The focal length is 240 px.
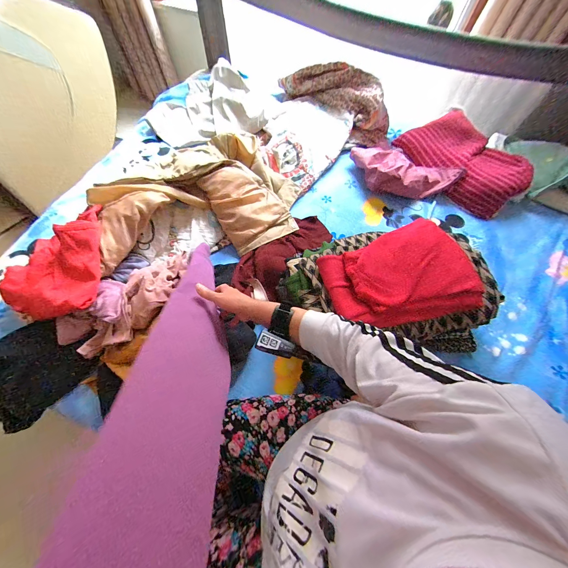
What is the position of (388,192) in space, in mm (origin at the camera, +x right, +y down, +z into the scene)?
(371, -324, 865)

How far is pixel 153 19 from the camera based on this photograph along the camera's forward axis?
4.583 ft

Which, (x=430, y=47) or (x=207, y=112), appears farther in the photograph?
(x=430, y=47)

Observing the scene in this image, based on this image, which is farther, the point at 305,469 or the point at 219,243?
the point at 219,243

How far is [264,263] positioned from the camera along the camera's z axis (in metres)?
0.731

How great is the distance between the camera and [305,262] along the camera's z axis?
24.13 inches

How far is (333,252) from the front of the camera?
618 mm

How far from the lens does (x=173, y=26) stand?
158.8 centimetres

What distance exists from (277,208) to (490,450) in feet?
2.448

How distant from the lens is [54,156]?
3.602ft

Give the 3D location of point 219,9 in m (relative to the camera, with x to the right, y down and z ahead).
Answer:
(-0.274, -1.169, 1.040)

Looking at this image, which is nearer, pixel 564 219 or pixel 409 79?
pixel 564 219

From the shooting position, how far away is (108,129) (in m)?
1.266

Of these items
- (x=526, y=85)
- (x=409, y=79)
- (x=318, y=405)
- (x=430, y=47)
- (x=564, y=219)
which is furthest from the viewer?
(x=409, y=79)

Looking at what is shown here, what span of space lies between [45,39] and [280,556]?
166.3 centimetres

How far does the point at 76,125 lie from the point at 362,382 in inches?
62.70

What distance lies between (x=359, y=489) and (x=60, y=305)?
2.368 ft

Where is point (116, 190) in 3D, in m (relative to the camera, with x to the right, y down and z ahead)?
(-0.483, -0.270, 0.703)

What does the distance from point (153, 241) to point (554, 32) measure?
1.572 meters

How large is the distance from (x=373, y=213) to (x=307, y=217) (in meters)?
0.239

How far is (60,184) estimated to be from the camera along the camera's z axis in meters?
1.147

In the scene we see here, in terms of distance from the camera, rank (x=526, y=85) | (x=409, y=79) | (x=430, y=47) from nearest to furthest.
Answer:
(x=526, y=85) < (x=430, y=47) < (x=409, y=79)

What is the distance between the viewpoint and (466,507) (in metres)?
0.162
